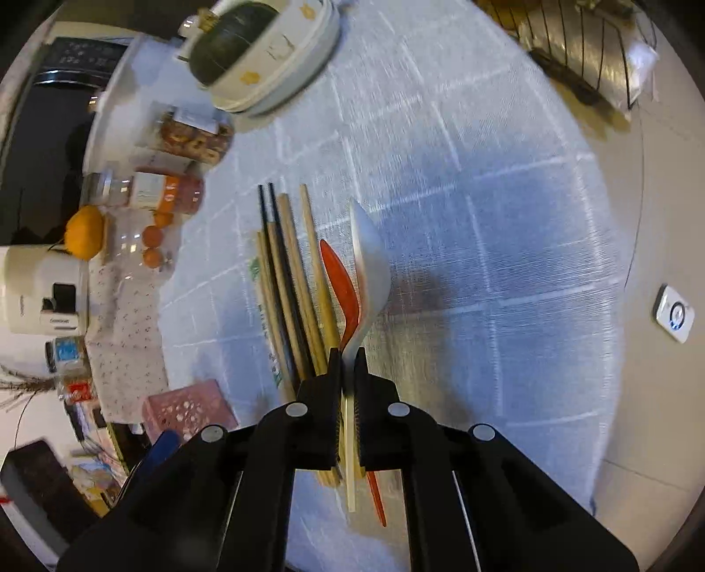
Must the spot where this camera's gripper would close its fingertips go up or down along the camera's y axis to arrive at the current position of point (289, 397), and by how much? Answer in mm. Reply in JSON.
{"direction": "down", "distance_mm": 57}

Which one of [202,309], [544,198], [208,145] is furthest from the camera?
[202,309]

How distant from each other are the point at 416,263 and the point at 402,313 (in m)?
0.031

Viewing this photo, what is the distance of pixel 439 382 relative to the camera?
0.494 feet

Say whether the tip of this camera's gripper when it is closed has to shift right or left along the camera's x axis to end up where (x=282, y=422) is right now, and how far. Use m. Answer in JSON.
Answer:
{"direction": "left", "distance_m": 0.020}

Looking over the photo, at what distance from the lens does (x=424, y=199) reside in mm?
152

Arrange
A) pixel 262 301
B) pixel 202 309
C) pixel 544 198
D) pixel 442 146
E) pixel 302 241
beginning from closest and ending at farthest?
pixel 544 198 < pixel 442 146 < pixel 302 241 < pixel 262 301 < pixel 202 309

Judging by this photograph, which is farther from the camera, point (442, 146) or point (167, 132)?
point (167, 132)

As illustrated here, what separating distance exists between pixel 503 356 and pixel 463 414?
0.043 m

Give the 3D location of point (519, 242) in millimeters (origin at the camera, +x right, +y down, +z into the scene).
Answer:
(92, -26, 123)

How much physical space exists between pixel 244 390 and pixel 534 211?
29.8 cm

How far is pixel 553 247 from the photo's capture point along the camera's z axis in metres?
0.112

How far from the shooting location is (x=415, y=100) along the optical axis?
5.82 inches

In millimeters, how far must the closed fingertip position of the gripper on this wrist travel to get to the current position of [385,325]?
49

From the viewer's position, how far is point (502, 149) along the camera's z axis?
0.400 ft

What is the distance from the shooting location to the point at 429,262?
0.502 ft

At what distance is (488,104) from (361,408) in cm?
17.8

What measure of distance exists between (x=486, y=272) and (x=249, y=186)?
0.228 meters

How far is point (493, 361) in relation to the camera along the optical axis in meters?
0.132

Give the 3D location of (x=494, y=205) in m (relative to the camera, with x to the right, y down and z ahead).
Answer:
(0.081, -0.047, 0.129)

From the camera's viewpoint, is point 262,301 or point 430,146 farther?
point 262,301

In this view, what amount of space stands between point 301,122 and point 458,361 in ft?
0.745

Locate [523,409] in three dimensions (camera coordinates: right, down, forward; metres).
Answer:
(0.100, 0.067, 0.120)

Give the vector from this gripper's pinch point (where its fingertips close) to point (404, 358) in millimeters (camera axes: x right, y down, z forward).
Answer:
(34, 5, 34)

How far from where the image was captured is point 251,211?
0.803 ft

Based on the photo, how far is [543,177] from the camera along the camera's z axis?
11.0cm

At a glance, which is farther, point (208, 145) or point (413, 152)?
point (208, 145)
